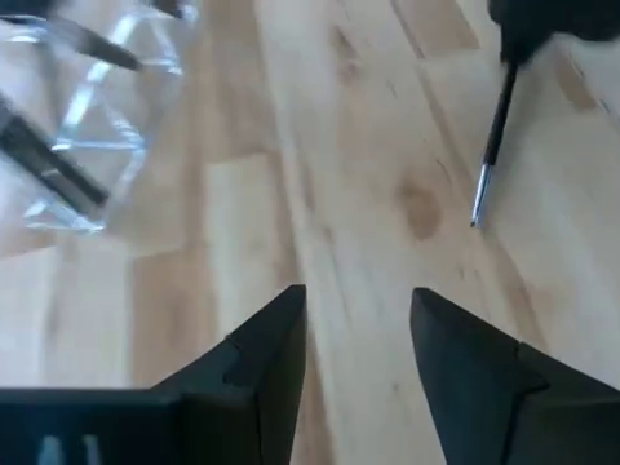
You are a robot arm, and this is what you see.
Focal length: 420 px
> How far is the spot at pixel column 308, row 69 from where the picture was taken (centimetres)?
That's 26 cm.
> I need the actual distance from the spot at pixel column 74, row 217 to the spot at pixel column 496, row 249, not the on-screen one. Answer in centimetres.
Roughly 22 cm.
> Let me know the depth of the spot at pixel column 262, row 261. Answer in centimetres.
21 cm from the camera.
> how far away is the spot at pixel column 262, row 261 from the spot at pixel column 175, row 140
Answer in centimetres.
Best guess: 10 cm.
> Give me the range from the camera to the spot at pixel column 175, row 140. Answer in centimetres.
About 25 cm.
